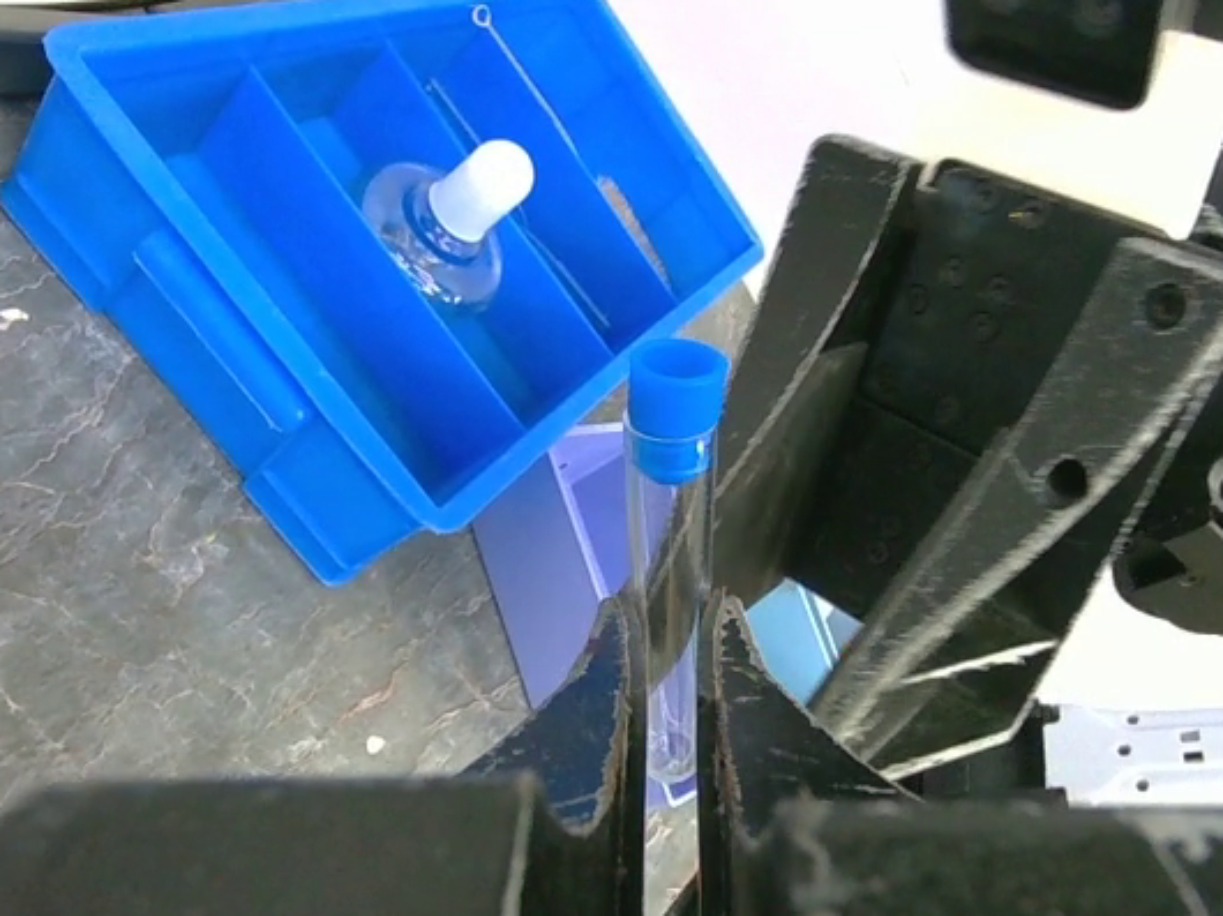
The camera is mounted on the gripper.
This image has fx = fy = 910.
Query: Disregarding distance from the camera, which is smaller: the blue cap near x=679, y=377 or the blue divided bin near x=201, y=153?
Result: blue cap
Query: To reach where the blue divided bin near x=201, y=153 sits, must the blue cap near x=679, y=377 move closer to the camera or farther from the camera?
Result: farther
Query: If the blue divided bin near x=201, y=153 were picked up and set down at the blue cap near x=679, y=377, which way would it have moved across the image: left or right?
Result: right
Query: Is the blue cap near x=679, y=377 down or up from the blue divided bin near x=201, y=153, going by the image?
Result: down
